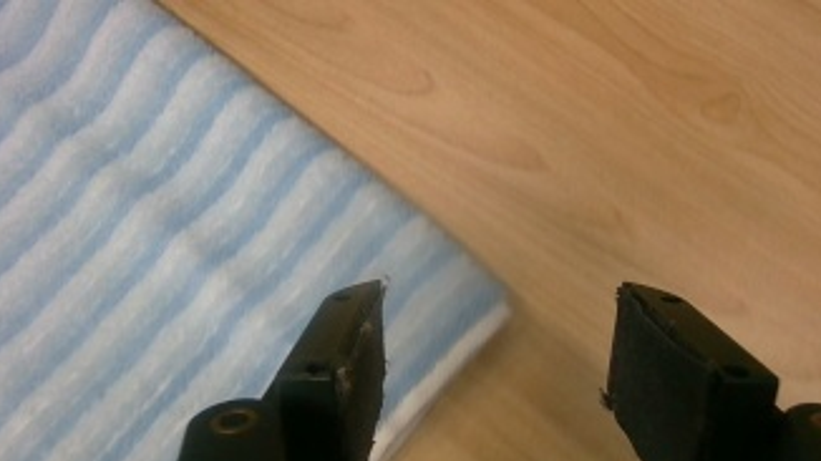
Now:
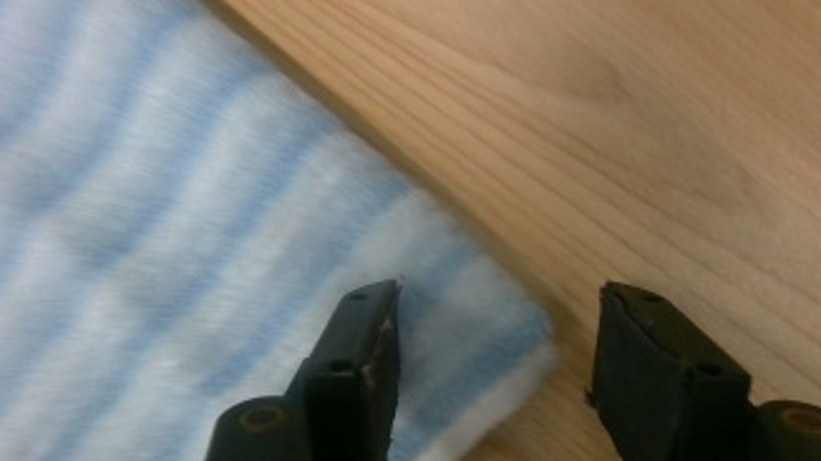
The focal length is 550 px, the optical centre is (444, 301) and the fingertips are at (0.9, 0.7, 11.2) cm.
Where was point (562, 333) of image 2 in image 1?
[517, 309]
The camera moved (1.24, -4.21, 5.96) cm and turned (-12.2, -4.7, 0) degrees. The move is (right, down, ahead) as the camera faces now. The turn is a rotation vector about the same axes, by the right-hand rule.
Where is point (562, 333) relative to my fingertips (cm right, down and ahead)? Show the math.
Same point in image 1: (517, 309)
Lens distortion: small
Corrected for the turn = (517, 309) rotated by (12.2, 4.7, 0) degrees = (566, 190)
Shift in y = 190 − 333 = -143 px
Pixels from centre = 190 − 301 = -111 px
Depth = (focal length × move down − pixels from centre × move ahead) / shift = (550 × (-4.21) − (-111) × 5.96) / (-143) = (-2315.5 − (-661.56)) / (-143) = -1653.94 / (-143) = 11.6 cm
Right of the camera = (x − centre x) × depth / focal length = (562 − 444) × 11.6 / 550 = 2.5 cm
Down from the camera = (y − centre y) × depth / focal length = (333 − 301) × 11.6 / 550 = 0.7 cm
From the fingertips = (right, down, depth) − fingertips = (2.5, 0.7, 11.6) − (0.9, 0.7, 11.2) = (1.6, 0.0, 0.4) cm
Would closing now pinch that exact spot? yes
